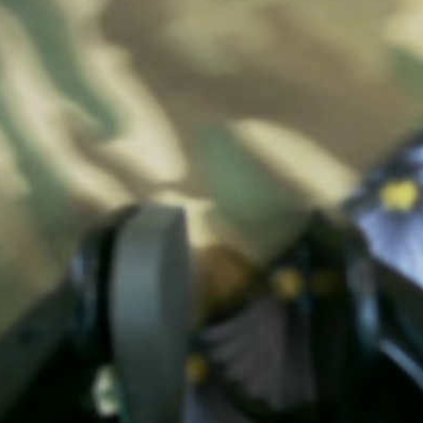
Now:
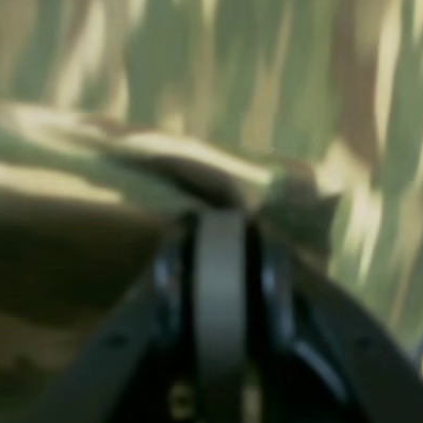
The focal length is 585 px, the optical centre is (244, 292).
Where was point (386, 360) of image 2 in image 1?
on the gripper
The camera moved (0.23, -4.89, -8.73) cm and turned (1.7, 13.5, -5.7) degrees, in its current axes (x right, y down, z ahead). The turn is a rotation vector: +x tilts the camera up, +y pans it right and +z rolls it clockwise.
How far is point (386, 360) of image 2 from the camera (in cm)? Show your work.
Same point in image 1: it moves with the camera, so can't triangulate
Depth: about 7.9 cm
